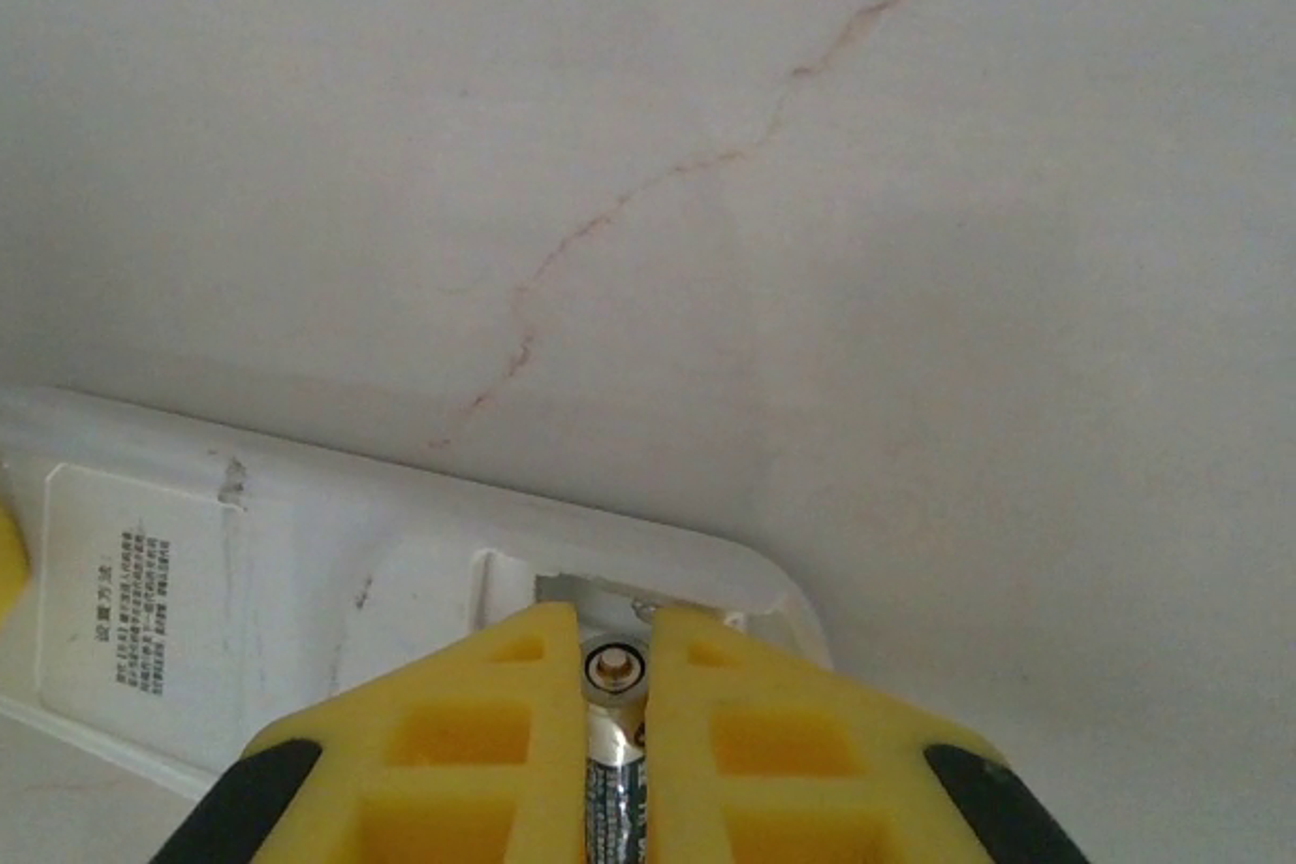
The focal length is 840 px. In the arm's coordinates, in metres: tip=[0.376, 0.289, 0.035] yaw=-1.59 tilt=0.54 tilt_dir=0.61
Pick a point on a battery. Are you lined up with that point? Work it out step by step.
Battery: at (613, 779)
Where the gripper would land: (668, 599)
Gap right in the image: about 0.001 m
Gap up in the image: about -0.013 m
Image right, in the arm's axes = (cos(yaw), sin(yaw)) = (cos(-1.59), sin(-1.59)) = (-0.019, -1.000)
Image up, in the arm's axes = (-sin(yaw), cos(yaw)) = (1.000, -0.019)
Move = gap right * image right + gap up * image up = 0.001 * (-0.019, -1.000) + (-0.013) * (1.000, -0.019) = (-0.013, -0.001) m
Goal = tip + move = (0.376, 0.289) + (-0.013, -0.001) = (0.363, 0.288) m
Distance to move = sqrt((-0.013)^2 + (-0.001)^2) = 0.013 m
Lined up (within 0.02 m)? 0.013 < 0.02, so yes
